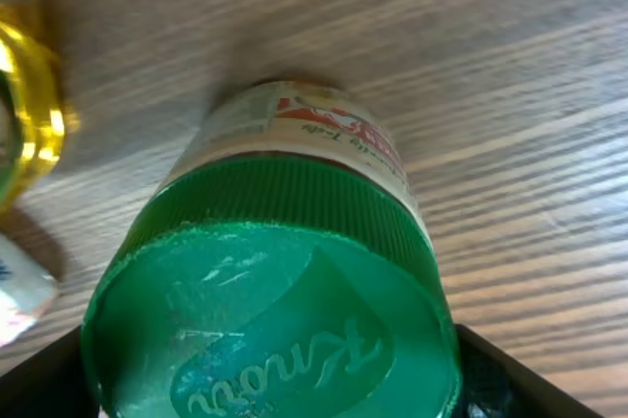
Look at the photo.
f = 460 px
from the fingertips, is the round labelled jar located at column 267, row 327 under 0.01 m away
No.
